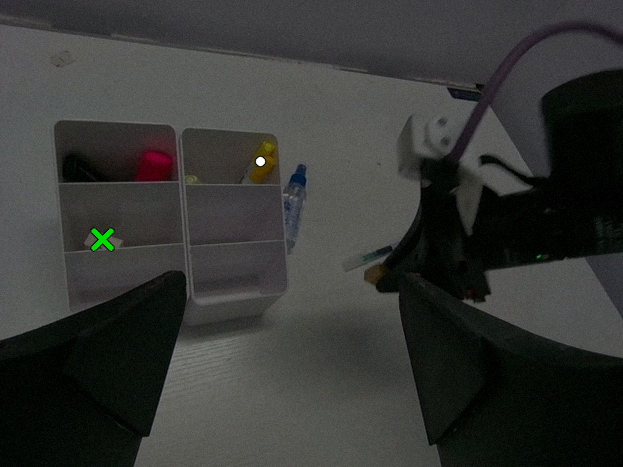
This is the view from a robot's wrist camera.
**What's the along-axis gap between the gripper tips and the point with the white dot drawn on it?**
223 millimeters

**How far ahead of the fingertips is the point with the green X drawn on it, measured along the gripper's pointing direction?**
134 millimeters

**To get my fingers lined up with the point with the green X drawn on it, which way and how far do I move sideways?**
179 millimeters left

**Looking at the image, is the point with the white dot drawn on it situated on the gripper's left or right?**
left

